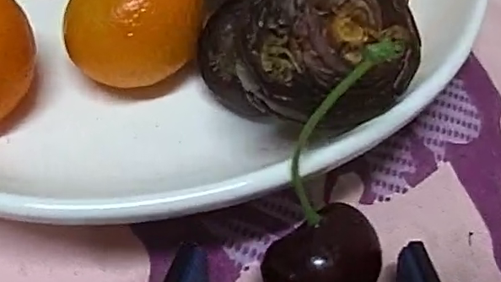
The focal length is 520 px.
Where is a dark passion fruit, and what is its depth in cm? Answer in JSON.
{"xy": [314, 8], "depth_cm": 11.2}
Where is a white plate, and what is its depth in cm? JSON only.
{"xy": [94, 154], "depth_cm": 13.7}
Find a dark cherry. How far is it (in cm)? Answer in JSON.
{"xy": [318, 272], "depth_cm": 10.8}
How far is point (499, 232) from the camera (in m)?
0.144
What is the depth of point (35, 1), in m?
0.175
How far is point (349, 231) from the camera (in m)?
0.114
